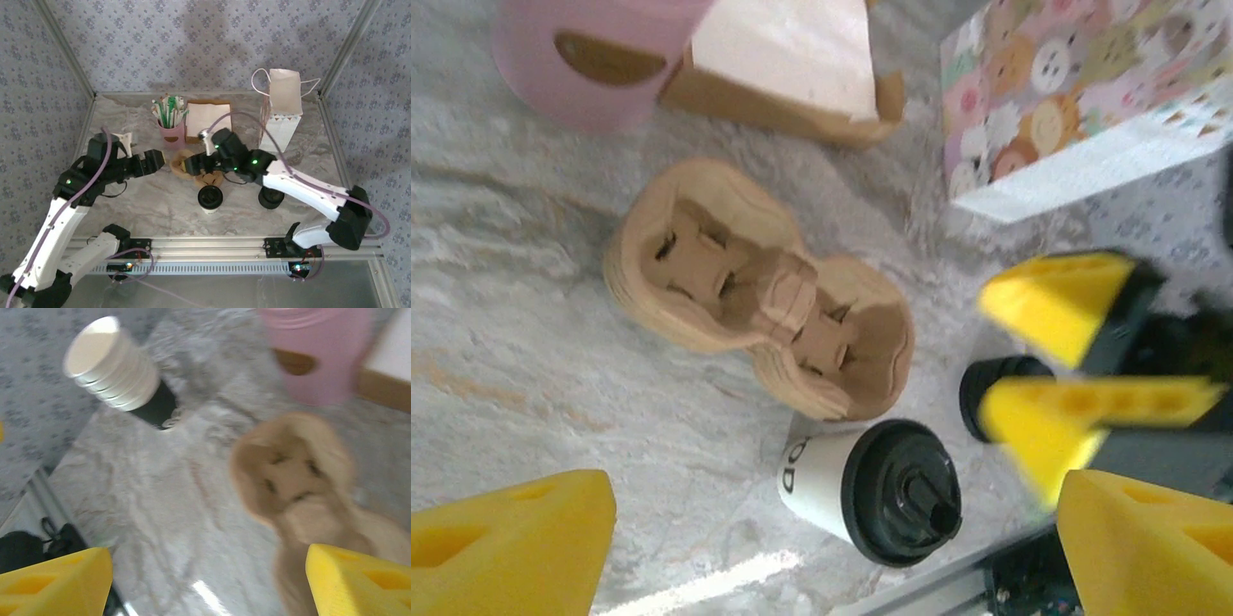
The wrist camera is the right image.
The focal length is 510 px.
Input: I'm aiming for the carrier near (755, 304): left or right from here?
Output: left
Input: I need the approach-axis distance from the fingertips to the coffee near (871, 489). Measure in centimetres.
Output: 14.8 centimetres
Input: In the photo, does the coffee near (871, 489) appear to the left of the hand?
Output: no
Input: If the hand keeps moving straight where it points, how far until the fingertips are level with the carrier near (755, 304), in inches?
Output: 8.7 inches
